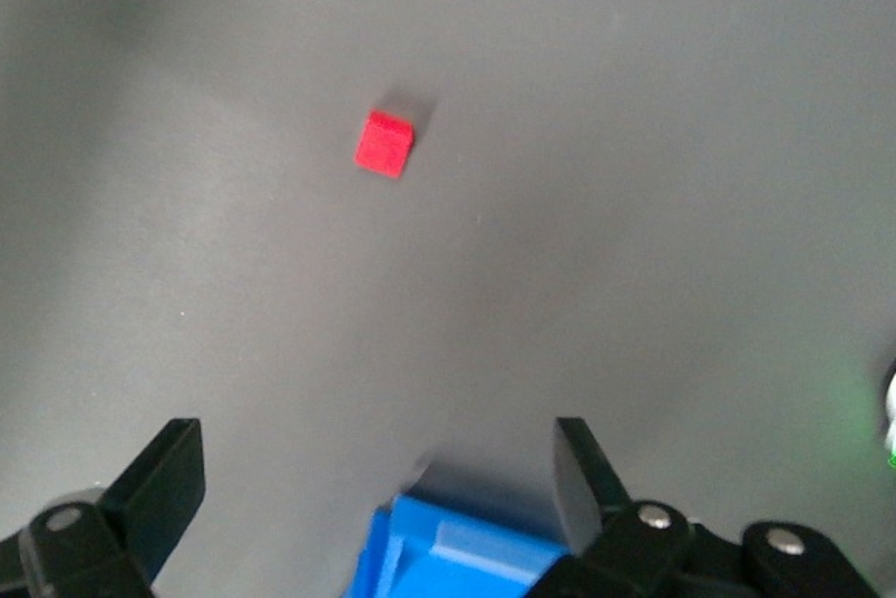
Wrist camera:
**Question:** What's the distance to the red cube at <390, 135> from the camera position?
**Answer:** 46.2 centimetres

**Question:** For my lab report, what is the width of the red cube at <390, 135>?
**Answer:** 3.7 centimetres

